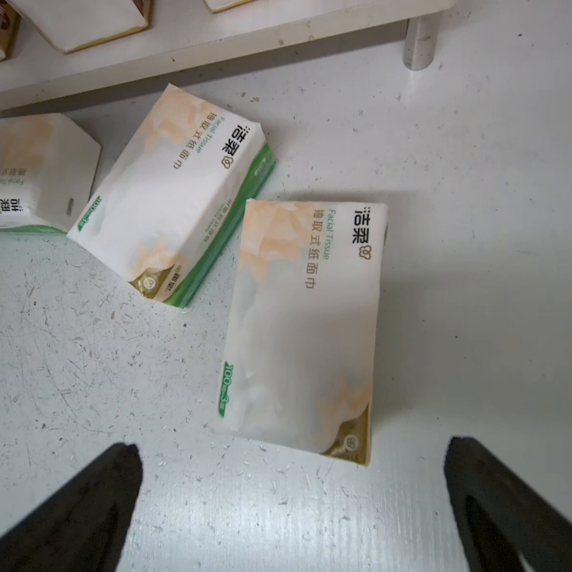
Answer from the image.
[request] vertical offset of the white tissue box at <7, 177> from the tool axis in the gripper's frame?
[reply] up 4.1 cm
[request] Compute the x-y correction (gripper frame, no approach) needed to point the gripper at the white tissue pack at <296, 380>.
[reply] right 0.5 cm, down 3.6 cm
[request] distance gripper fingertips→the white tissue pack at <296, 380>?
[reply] about 8.0 cm
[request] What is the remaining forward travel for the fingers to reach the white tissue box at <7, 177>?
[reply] about 20.6 cm
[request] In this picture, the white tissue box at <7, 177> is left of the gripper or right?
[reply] left
